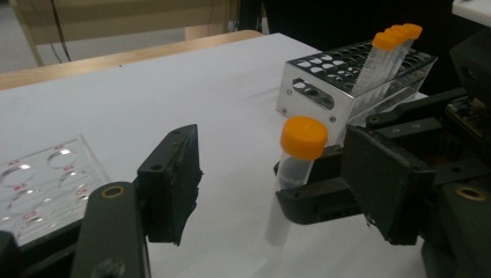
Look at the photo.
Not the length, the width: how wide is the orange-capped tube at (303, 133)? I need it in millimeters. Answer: It measures about 17 mm.
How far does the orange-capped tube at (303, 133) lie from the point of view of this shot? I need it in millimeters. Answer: The orange-capped tube at (303, 133) sits about 115 mm away.
